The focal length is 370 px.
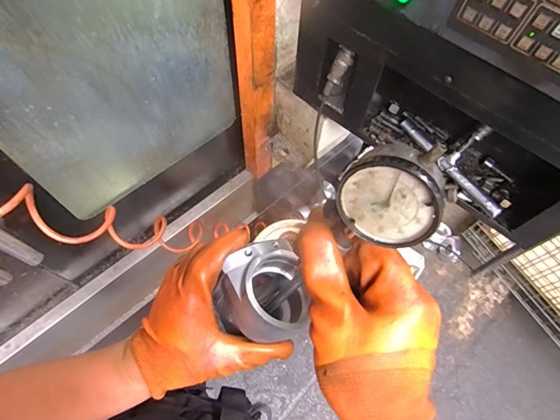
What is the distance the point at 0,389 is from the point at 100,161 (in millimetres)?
498

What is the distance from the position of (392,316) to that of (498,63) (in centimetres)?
40.5

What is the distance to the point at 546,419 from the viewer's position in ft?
5.808

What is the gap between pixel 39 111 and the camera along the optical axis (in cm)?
57.4

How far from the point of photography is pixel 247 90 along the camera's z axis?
0.852 m

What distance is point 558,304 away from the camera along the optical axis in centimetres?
156.3

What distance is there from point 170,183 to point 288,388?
0.930 metres

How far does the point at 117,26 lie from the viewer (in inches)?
22.35

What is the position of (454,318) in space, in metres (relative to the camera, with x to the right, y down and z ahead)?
(0.869, 0.538, 1.829)

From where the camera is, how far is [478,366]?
5.550 feet

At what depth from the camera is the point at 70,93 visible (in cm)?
58.8

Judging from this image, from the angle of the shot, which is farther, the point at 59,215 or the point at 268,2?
the point at 59,215

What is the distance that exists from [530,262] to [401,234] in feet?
5.643

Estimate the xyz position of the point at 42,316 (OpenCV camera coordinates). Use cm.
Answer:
(-62.4, 27.9, 96.7)

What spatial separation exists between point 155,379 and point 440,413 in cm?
158.6

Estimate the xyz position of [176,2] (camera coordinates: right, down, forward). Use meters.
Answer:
(-0.169, -0.338, 0.599)

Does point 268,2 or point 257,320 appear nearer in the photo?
point 257,320

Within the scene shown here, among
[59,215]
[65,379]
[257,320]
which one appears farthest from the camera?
[59,215]

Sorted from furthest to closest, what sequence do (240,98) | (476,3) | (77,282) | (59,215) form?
(77,282) → (240,98) → (59,215) → (476,3)

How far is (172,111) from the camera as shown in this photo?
79.4 cm

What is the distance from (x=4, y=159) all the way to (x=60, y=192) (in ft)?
0.482

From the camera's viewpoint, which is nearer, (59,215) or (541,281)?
(59,215)

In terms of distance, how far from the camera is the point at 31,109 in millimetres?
562
